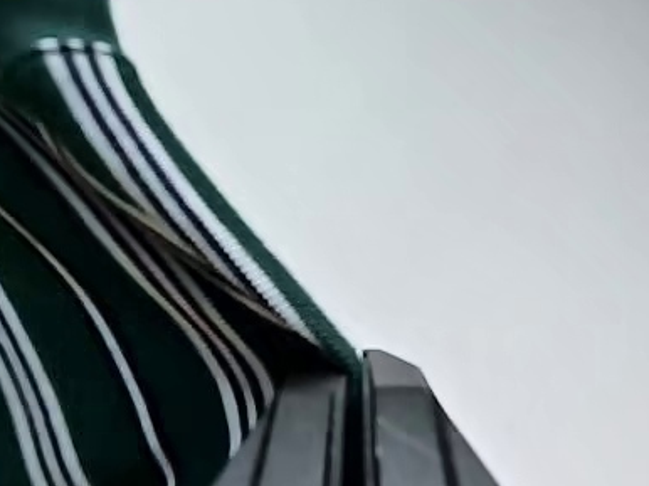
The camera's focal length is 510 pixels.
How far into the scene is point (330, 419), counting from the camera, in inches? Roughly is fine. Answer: About 3 in
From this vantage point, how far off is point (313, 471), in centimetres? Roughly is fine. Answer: About 6 cm
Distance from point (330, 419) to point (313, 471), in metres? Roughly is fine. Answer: About 0.01 m
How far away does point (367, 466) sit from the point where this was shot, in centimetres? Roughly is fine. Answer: About 6 cm
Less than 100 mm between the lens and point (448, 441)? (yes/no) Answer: Yes
